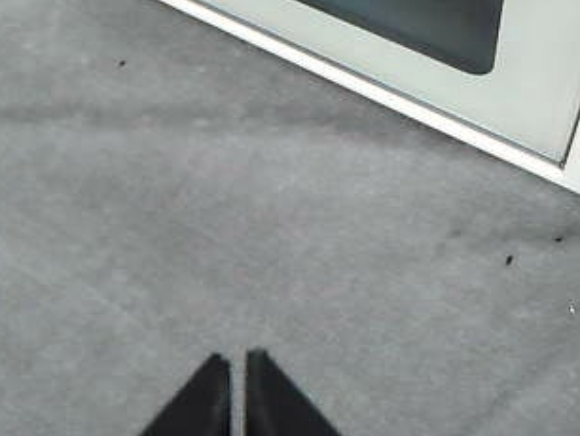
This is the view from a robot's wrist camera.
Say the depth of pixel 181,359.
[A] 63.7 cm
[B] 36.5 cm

B

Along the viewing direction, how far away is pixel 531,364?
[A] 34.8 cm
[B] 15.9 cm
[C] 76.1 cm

A

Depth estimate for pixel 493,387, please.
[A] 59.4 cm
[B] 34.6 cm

B

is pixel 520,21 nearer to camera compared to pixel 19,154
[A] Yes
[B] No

A

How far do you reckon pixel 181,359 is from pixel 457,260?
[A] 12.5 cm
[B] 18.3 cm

A

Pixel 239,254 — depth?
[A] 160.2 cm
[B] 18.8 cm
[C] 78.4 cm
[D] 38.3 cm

D

